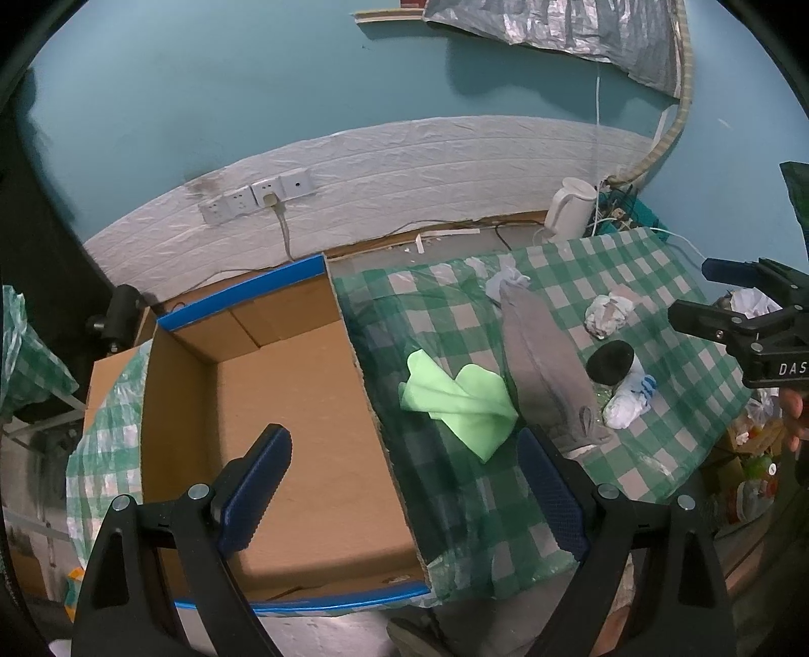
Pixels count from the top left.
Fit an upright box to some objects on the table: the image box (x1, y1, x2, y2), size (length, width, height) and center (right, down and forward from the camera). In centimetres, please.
light green cloth: [399, 350, 518, 463], [12.7, 9.1, 2.3], [5.7, 6.5, 30.7] cm

